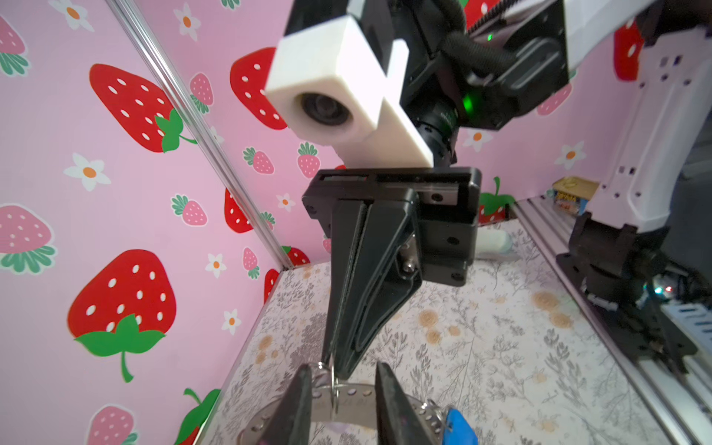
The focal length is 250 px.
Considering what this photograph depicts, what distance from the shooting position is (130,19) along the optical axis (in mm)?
565

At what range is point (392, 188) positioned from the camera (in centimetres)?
13.3

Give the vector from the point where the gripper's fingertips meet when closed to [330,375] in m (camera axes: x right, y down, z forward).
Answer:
(-0.006, 0.007, 0.015)

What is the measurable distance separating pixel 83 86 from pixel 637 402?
1.002 m

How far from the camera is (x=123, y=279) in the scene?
477mm

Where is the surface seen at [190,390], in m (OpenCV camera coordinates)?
(-0.336, 0.317, 0.539)

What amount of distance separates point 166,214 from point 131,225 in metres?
0.077

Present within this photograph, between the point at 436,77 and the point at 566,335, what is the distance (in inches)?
17.16

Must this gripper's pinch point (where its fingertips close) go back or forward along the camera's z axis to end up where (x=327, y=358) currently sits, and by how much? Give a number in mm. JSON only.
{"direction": "forward", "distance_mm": 18}

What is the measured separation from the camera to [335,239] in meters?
0.134

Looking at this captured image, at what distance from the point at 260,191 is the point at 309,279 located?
0.300m

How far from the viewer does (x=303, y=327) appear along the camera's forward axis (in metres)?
0.625

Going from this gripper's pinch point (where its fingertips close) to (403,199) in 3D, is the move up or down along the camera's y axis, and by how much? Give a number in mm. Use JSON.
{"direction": "up", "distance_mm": 67}

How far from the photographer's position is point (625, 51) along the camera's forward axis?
0.471 meters

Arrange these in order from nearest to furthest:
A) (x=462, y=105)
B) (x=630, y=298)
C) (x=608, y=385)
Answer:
(x=462, y=105) → (x=608, y=385) → (x=630, y=298)

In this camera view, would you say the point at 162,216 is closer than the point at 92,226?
No

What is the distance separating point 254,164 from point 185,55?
10.92 inches

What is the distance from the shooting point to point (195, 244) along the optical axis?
62.7cm

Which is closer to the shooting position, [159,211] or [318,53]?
[318,53]

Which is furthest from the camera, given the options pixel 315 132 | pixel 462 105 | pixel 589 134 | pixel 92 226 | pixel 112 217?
pixel 589 134

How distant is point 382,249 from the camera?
121 mm

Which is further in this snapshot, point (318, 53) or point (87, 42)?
point (87, 42)

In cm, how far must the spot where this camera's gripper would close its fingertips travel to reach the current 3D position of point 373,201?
8.0

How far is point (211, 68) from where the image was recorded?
0.609 metres

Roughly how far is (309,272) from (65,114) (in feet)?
2.016

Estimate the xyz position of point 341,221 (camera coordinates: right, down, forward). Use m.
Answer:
(-0.002, -0.006, 0.136)

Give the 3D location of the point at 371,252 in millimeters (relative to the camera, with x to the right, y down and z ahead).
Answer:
(13, 9, 122)
